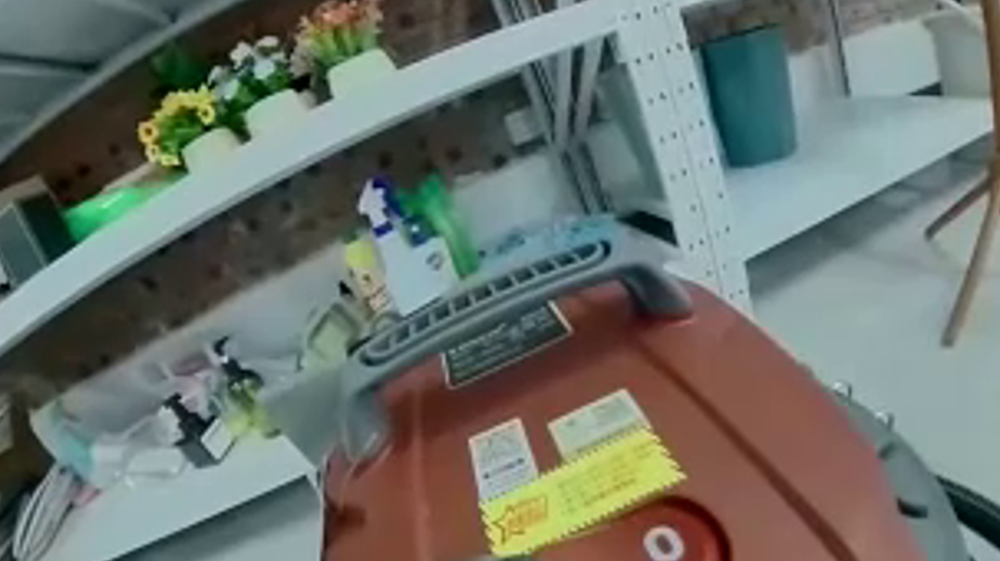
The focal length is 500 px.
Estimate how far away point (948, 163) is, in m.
1.14
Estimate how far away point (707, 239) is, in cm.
78.9
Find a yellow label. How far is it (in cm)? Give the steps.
Pixel: (628, 470)
Opposite edges: (490, 539), (664, 452)
Size in the image = sqrt((664 - 490)^2 + (539 - 452)^2) = 195 px
Actual size ≈ 6.0 cm
Depth = focal length * actual size / size in the image = 500 * 6.0 / 195 = 15.4 cm
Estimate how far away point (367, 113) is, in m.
0.59
